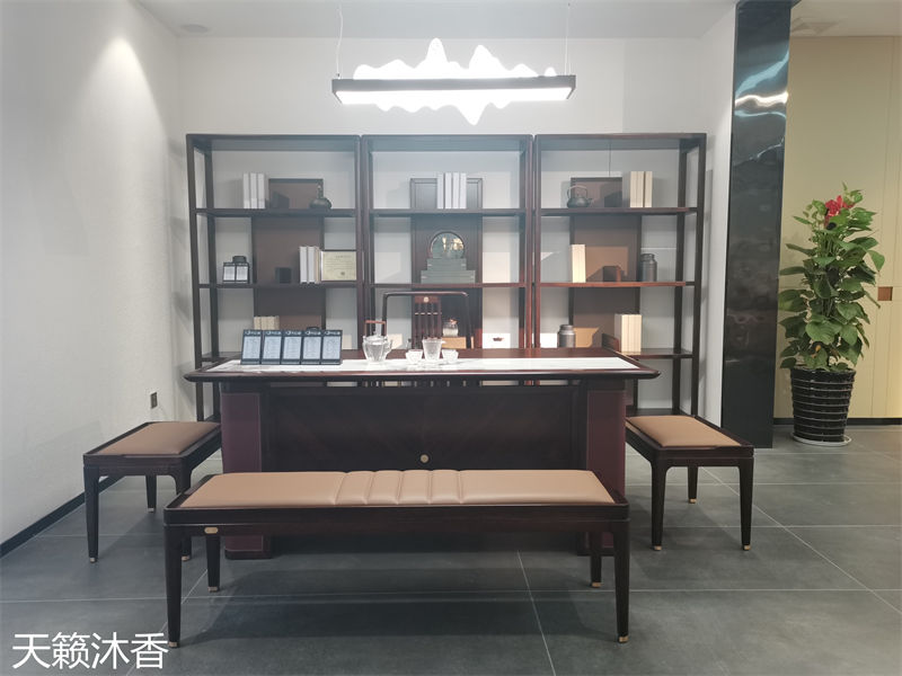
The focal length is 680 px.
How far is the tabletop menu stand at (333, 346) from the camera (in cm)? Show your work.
Endpoints: (332, 329), (331, 364)
True span ≈ 14.7 cm
Span in the image = √((332 - 331)² + (364 - 329)²) = 35 px
Depth = focal length × true span / span in the image = 680 × 14.7 / 35 = 285.6 cm
